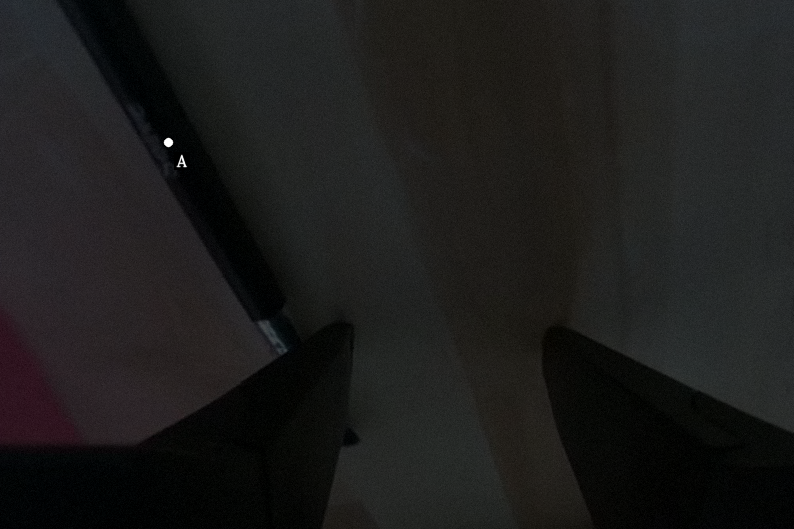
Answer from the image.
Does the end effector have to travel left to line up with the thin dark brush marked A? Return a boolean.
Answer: True
